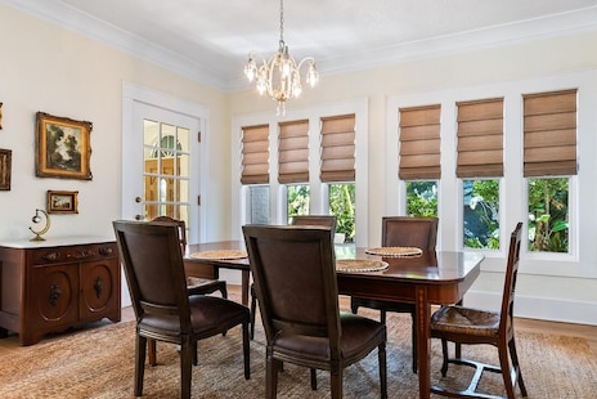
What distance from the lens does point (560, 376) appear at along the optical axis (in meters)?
2.29

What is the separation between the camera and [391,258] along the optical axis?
2.43 meters

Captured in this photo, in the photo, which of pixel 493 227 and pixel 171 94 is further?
pixel 171 94

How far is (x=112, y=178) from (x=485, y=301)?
385 cm

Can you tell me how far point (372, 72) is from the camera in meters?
4.57

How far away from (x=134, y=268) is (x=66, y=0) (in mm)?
2707

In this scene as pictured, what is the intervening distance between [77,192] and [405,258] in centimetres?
306

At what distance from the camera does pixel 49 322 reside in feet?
10.7

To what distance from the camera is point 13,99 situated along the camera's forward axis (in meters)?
3.53

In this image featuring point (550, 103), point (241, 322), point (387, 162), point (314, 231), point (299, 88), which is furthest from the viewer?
point (387, 162)

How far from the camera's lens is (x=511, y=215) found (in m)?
3.75

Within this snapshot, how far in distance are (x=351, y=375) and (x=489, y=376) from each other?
2.70ft

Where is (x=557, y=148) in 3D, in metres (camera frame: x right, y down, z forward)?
(2.35, -0.46, 3.57)

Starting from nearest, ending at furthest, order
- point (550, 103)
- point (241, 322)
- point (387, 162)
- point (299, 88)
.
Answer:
point (241, 322)
point (299, 88)
point (550, 103)
point (387, 162)

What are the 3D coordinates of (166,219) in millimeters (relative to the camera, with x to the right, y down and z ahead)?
(-1067, 171, 3481)

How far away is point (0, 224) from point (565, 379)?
13.6 feet

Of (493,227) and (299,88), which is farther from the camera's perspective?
(493,227)

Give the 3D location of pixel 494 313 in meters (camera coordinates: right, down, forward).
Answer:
(1.05, 0.61, 2.10)

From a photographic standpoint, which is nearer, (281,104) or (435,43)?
(281,104)

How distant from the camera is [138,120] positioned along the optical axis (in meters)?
4.49

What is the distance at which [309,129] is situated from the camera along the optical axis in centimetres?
494

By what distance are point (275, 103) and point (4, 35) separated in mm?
2708

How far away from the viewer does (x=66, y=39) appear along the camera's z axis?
3.90 m
